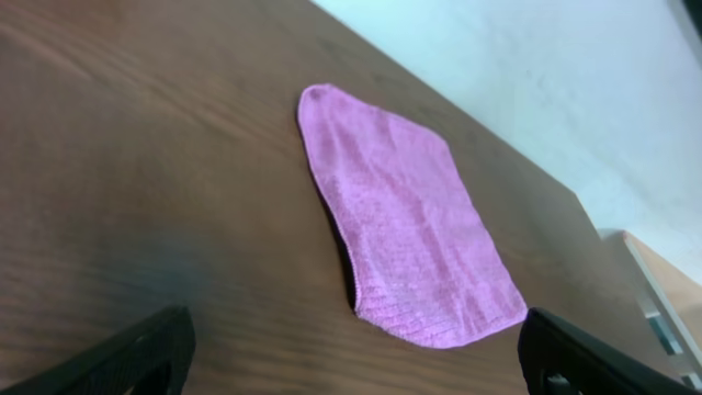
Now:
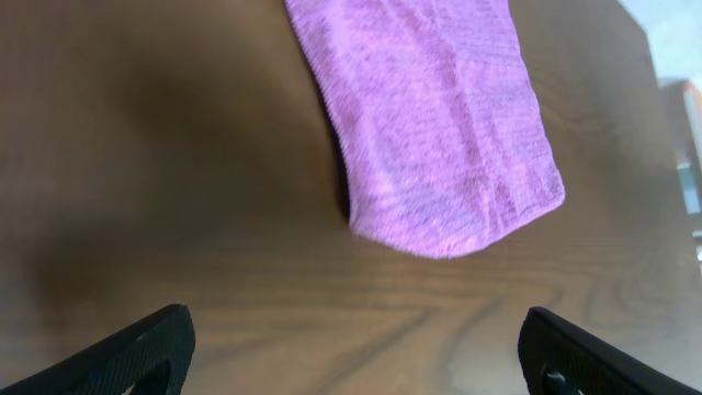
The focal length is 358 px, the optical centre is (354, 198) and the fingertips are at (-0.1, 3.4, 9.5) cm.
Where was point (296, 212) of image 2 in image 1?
[318, 296]
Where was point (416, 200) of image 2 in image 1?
[403, 297]
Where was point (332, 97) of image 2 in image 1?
[341, 222]
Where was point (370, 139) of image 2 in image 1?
[367, 251]
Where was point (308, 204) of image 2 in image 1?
[326, 292]
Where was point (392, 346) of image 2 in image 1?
out of view
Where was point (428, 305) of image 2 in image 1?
[422, 389]
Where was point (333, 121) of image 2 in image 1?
[342, 236]
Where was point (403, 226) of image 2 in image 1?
[394, 311]
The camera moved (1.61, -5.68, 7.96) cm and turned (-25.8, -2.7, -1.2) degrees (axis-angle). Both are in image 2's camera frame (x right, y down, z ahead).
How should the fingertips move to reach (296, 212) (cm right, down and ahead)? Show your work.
Same point in image 1: (318, 296)
Lens distortion: small
With the camera's turn undone = (318, 296) rotated by (25.8, 2.7, 1.2) degrees = (335, 131)
Shift in y = 131 - 212 = -81 px
Pixels from centre = 131 - 198 = -67 px
Depth = (focal length * move down - pixels from centre * move ahead) / shift = (358 * (-5.68) - (-67) * 7.96) / (-81) = (-2033.44 - (-533.32)) / (-81) = -1500.12 / (-81) = 18.5 cm
Right of the camera = (x - centre x) * depth / focal length = (296 - 354) * 18.5 / 358 = -3.0 cm
Down from the camera = (y - centre y) * depth / focal length = (212 - 198) * 18.5 / 358 = 0.7 cm
Offset = (right, down, depth) - fingertips = (-3.0, 0.7, 18.5) - (-0.1, 3.4, 9.5) = (-2.9, -2.7, 9.0) cm
Between the fingers? no
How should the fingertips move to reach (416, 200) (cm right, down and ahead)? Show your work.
Same point in image 1: (403, 297)
Lens distortion: small
With the camera's turn undone = (403, 297) rotated by (25.8, 2.7, 1.2) degrees = (419, 134)
Shift in y = 134 - 200 = -66 px
Pixels from centre = 134 - 198 = -64 px
Depth = (focal length * move down - pixels from centre * move ahead) / shift = (358 * (-5.68) - (-64) * 7.96) / (-66) = (-2033.44 - (-509.44)) / (-66) = -1524 / (-66) = 23.1 cm
Right of the camera = (x - centre x) * depth / focal length = (416 - 354) * 23.1 / 358 = 4.0 cm
Down from the camera = (y - centre y) * depth / focal length = (200 - 198) * 23.1 / 358 = 0.1 cm
Offset = (right, down, depth) - fingertips = (4.0, 0.1, 23.1) - (-0.1, 3.4, 9.5) = (4.1, -3.3, 13.6) cm
Between the fingers? no
